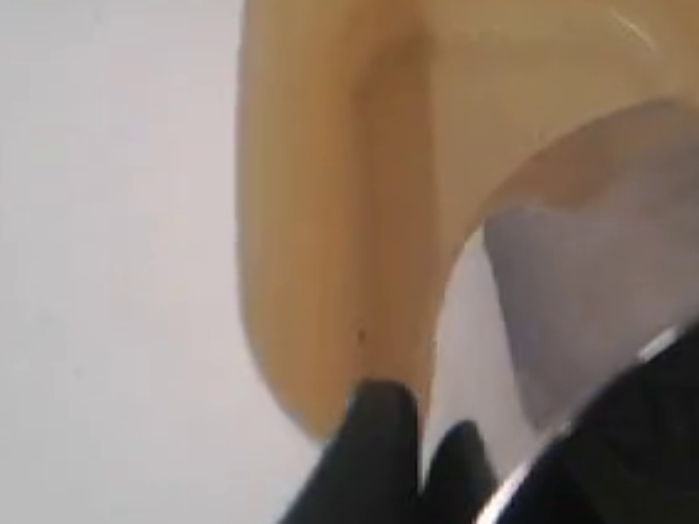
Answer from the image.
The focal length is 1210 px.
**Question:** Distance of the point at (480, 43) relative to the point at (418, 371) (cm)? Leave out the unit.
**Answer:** 14.4

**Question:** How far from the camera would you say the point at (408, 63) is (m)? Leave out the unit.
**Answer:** 0.495

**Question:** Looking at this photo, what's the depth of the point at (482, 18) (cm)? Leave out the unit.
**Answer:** 49.7

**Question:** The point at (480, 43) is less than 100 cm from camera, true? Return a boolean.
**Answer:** True

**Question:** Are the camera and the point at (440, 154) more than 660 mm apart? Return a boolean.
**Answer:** False

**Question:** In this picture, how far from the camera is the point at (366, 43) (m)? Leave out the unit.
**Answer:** 0.491

